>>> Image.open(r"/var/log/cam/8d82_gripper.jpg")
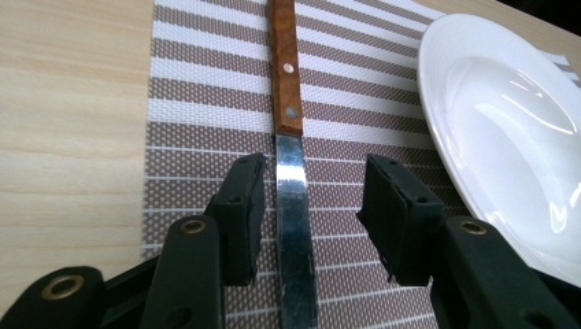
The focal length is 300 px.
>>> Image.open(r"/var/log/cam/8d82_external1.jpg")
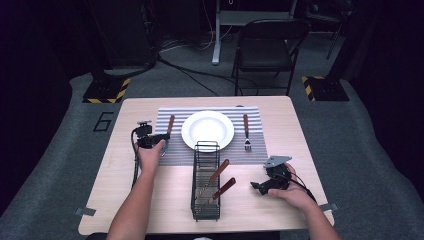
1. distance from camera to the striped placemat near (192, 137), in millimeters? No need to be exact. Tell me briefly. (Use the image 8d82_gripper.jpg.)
Roughly 125 millimetres from the viewpoint.
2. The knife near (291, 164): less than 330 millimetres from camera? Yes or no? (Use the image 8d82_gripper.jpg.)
Yes.
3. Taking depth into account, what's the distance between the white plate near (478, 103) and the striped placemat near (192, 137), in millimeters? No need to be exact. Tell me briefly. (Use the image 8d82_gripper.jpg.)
Roughly 201 millimetres in a straight line.
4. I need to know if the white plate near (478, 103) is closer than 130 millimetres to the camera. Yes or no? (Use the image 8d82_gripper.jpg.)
No.
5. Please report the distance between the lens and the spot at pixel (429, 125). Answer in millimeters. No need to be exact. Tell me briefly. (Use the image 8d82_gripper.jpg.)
137 millimetres or so.
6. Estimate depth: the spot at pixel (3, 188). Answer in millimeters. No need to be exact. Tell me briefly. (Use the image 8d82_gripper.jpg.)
I'd say 94 millimetres.
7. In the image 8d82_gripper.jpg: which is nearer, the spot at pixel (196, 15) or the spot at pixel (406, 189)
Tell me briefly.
Closer: the spot at pixel (406, 189)
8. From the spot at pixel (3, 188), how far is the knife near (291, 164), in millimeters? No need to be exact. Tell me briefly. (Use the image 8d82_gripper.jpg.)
Straight line: 100 millimetres.
